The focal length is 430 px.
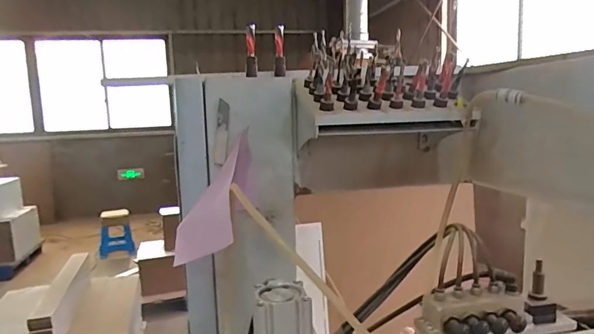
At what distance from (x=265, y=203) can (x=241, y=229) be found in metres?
0.057

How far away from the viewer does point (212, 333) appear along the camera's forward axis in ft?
2.399

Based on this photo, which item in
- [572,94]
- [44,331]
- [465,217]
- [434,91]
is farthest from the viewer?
[465,217]

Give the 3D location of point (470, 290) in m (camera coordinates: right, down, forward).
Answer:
(0.218, 0.156, 0.539)

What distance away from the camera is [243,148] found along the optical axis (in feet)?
2.230

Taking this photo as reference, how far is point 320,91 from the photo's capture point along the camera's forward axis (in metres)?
0.620

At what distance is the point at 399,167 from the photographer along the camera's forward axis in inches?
29.65

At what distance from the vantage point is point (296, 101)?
0.708 meters

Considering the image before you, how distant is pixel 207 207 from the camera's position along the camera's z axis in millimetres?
630

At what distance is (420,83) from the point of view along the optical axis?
0.628 meters

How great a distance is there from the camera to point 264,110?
2.275 ft

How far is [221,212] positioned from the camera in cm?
59.2

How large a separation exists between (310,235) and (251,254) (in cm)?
112.9

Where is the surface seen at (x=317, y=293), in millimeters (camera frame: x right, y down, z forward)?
(87, 527, 1791)

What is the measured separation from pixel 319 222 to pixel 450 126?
4.039 ft

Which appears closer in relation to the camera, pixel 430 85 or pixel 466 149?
pixel 430 85

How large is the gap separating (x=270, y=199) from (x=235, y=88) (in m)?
0.189

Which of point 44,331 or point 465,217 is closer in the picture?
point 44,331

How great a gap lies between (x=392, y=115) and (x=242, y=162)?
243 mm

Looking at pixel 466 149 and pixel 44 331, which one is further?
pixel 44 331

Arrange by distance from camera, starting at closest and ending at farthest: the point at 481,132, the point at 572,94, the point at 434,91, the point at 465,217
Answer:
the point at 572,94 < the point at 434,91 < the point at 481,132 < the point at 465,217

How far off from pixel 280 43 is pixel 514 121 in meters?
0.405

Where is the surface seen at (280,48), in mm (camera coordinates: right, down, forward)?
(-29, -208, 751)
